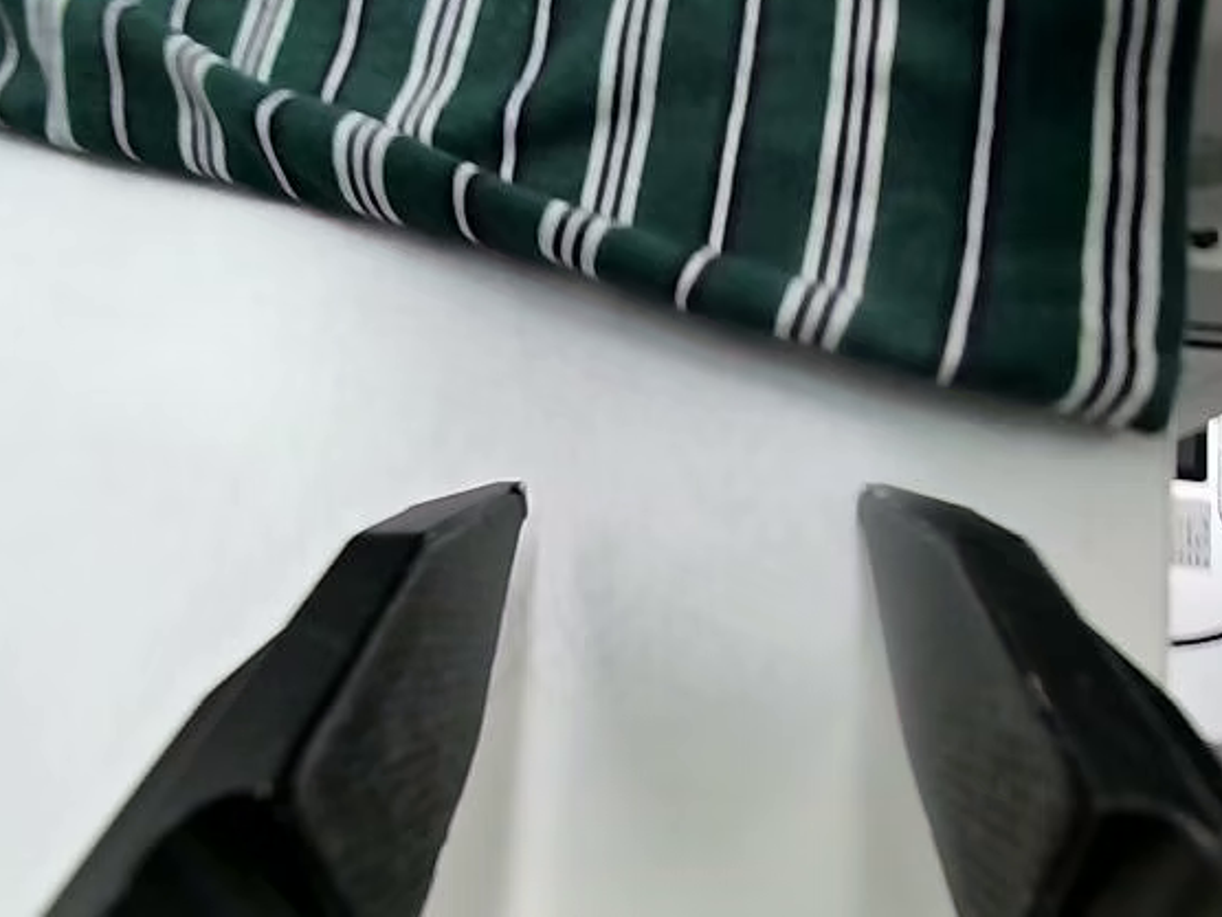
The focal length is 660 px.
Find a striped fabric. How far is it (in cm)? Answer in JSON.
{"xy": [858, 108], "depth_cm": 11.4}
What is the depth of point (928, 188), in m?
0.111
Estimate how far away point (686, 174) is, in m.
0.120
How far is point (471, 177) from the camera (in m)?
0.127
